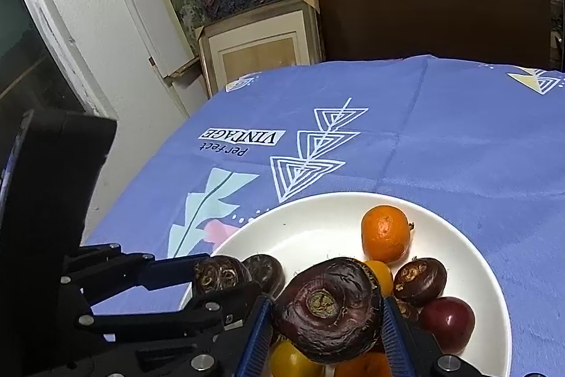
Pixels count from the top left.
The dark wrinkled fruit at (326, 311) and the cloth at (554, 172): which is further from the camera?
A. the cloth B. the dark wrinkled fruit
A. the cloth
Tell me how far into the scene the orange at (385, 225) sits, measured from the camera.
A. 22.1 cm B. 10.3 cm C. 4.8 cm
A. 22.1 cm
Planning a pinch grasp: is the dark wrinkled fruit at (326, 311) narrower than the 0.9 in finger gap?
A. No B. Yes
A. No
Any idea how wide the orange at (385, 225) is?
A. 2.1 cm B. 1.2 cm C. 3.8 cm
C. 3.8 cm
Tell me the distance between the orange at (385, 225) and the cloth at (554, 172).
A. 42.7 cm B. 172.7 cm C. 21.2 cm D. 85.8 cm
C. 21.2 cm
